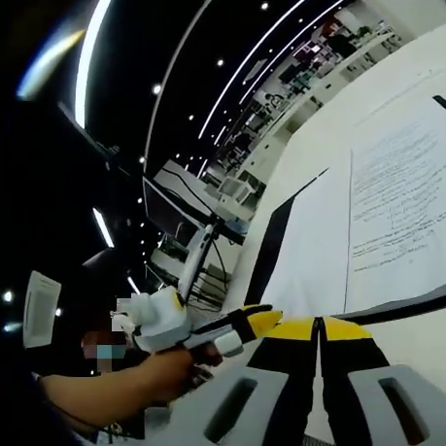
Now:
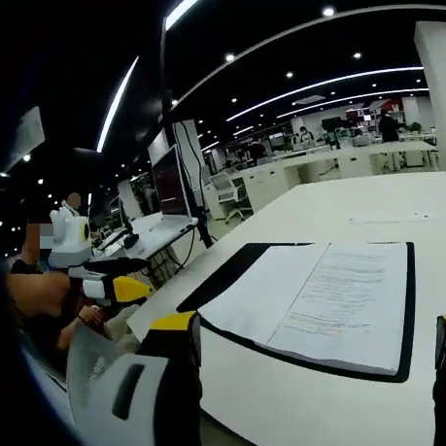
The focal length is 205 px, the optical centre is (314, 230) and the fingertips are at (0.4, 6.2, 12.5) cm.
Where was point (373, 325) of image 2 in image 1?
out of view
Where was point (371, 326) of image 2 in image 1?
out of view
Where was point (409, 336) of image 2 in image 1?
out of view
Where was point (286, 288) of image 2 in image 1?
[332, 224]
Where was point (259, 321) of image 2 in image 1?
[322, 285]
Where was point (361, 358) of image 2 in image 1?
out of view
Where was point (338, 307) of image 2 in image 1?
[408, 203]
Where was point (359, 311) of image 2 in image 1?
[438, 191]
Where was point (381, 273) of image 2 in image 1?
[430, 136]
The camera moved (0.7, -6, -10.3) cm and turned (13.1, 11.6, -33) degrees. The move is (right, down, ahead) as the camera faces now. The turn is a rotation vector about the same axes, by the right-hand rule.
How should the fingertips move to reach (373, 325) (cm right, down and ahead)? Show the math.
Same point in image 1: out of view, so can't triangulate
Depth by eye ≈ 25.5 cm
Right of the camera ≈ 8.2 cm
Down from the camera ≈ 13.3 cm
Offset = (right, down, depth) − fingertips = (8.2, 13.3, 25.5) − (0.4, 6.2, 12.5) = (7.8, 7.1, 13.0) cm
Would closing now pinch that exact spot? no
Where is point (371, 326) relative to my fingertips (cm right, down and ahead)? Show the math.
Same point in image 1: out of view, so can't triangulate
Depth by eye ≈ 25.3 cm
Right of the camera ≈ 7.9 cm
Down from the camera ≈ 13.4 cm
Offset = (right, down, depth) − fingertips = (7.9, 13.4, 25.3) − (0.4, 6.2, 12.5) = (7.5, 7.2, 12.8) cm
Would closing now pinch that exact spot? no
